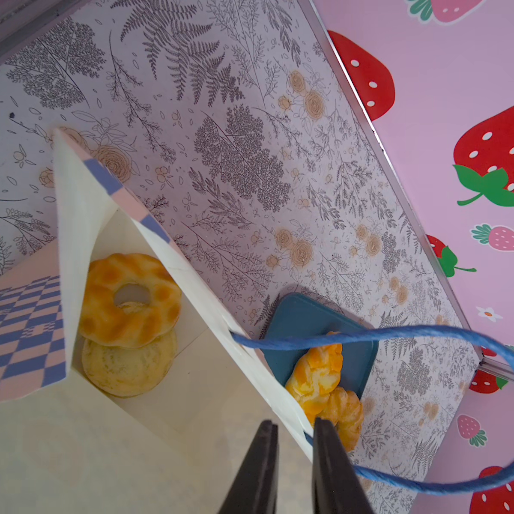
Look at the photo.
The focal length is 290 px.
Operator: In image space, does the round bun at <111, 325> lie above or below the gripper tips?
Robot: above
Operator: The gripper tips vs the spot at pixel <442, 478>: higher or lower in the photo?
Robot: higher
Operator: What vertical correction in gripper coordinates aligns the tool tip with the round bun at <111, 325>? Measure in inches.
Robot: down: 3.4 in
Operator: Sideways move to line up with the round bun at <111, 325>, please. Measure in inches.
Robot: left: 7.2 in
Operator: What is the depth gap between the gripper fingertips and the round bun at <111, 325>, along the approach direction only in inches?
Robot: 6.4 in
